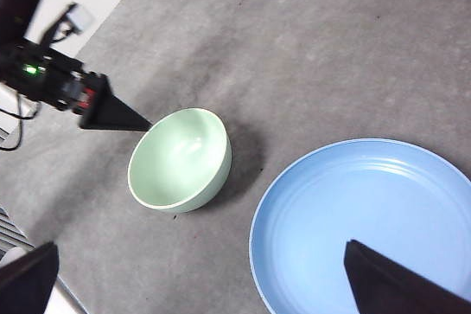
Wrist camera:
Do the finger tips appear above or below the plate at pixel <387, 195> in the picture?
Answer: below
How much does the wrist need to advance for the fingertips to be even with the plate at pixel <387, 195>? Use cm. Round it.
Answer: 23 cm
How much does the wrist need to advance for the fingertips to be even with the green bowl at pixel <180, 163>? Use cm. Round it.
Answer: 37 cm
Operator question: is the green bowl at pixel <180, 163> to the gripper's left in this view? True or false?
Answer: true
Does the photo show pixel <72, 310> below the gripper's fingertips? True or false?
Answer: true
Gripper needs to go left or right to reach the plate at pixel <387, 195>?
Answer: right
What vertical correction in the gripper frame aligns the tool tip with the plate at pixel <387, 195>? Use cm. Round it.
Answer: down by 9 cm
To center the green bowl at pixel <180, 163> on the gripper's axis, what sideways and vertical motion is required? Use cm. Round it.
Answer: left by 3 cm, then down by 12 cm
